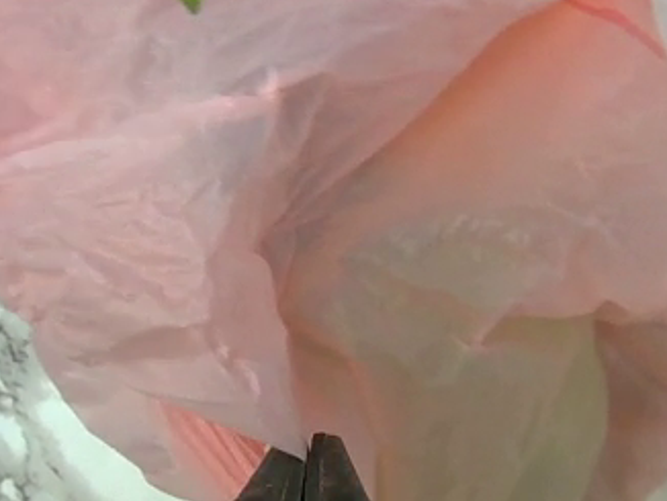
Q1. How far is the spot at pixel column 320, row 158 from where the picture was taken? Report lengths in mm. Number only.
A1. 136

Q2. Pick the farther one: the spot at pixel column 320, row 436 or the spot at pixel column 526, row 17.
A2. spot at pixel column 526, row 17

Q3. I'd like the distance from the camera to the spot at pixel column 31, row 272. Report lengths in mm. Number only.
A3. 132

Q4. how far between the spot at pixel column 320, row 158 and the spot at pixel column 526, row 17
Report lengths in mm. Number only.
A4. 61

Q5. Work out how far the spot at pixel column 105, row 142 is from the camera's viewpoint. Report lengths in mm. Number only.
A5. 131

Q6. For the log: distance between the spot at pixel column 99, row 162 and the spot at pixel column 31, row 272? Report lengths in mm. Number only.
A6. 22

